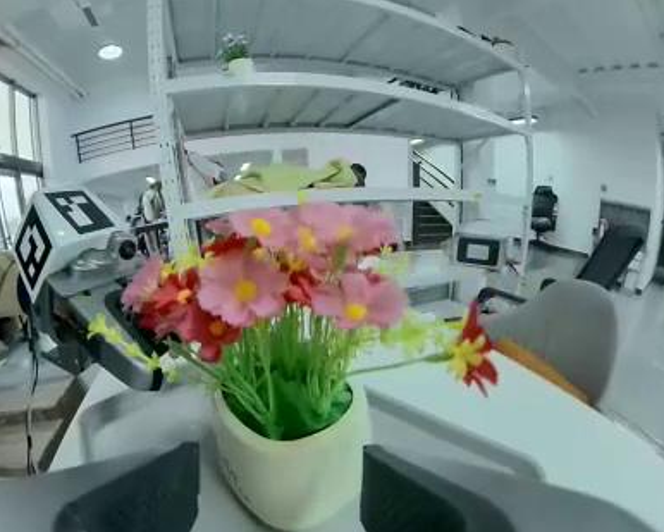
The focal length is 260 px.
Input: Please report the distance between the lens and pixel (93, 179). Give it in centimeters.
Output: 510.4 centimeters, roughly.
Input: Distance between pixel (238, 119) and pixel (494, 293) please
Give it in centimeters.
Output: Just about 141.5 centimeters.
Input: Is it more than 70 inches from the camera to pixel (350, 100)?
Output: no
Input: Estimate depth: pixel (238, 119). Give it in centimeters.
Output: I'd estimate 120.8 centimeters.
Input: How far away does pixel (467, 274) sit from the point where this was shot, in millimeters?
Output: It's 1446 millimeters away.
